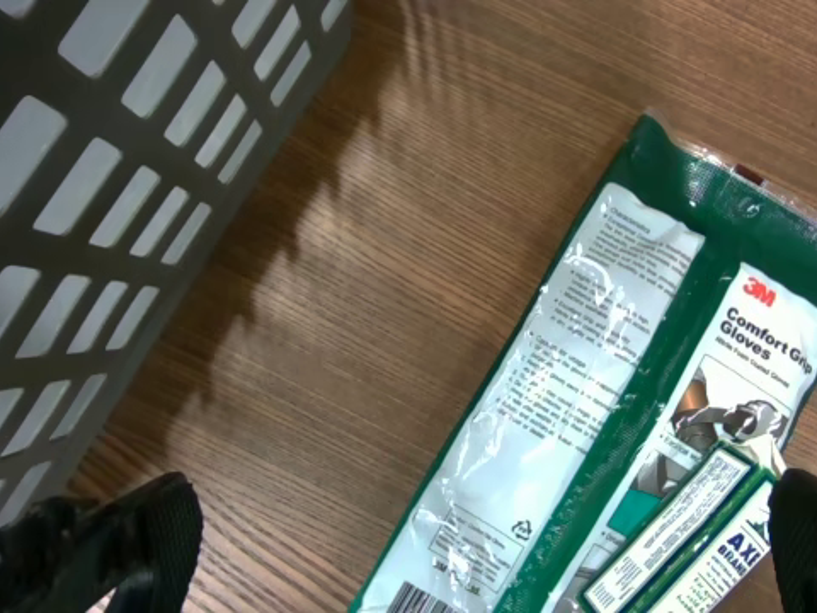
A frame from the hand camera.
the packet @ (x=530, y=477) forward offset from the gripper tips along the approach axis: 10.6 centimetres
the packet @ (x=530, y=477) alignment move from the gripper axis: right: 1.8 centimetres and down: 9.3 centimetres
